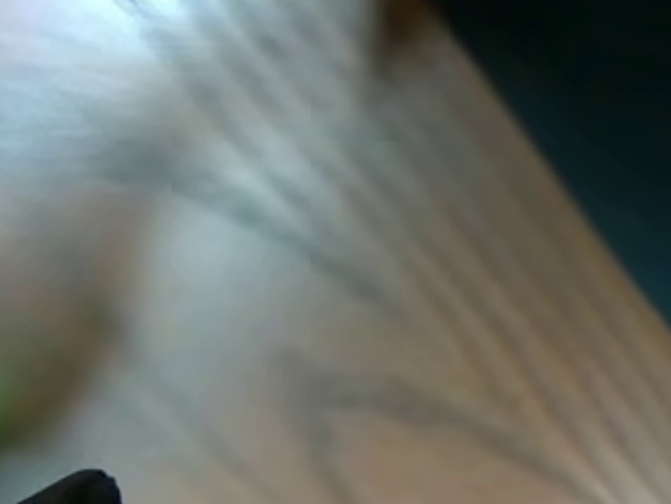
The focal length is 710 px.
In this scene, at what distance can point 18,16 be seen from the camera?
132 millimetres

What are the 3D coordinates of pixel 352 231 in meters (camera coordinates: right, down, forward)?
(0.004, -0.004, 0.147)

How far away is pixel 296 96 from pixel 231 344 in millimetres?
69

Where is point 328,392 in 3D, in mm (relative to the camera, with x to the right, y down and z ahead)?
(-1, 35, 179)

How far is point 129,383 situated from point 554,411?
10.8 centimetres

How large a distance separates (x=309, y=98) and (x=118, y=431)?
0.120 metres

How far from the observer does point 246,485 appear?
21.1cm

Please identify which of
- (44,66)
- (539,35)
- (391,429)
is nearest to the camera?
(539,35)

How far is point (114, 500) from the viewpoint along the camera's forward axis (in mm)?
101

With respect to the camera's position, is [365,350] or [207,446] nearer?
[365,350]

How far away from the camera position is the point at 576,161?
4.99 inches

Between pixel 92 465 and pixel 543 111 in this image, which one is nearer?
pixel 543 111

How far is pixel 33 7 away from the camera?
0.130 meters

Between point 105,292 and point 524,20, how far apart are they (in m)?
0.111

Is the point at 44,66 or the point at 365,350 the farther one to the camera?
the point at 365,350

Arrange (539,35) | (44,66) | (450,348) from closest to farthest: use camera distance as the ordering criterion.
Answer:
(539,35) → (44,66) → (450,348)

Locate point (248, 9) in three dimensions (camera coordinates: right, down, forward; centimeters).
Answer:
(-1.4, -4.1, 12.2)

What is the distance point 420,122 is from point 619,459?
11.1 centimetres

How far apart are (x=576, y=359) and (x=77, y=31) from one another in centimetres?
12.1

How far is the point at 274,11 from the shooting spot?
0.121 m

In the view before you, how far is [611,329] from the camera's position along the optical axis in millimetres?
150

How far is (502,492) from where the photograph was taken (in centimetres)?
19.4

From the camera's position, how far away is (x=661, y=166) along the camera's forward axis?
0.406 feet
